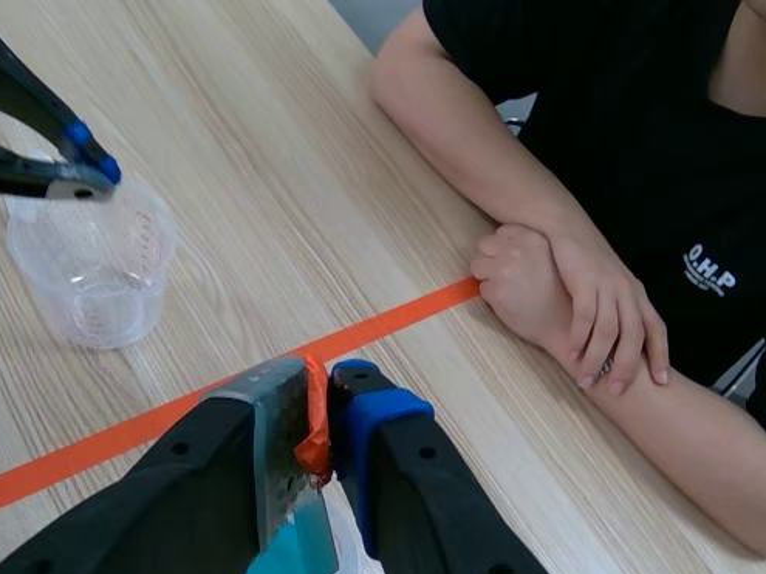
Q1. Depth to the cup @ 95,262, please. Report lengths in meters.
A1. 0.442 meters.

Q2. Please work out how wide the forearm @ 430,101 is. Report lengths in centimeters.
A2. 7.4 centimeters.

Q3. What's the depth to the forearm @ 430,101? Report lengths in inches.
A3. 22.6 inches.

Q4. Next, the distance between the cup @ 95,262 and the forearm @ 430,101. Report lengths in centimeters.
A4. 33.9 centimeters.

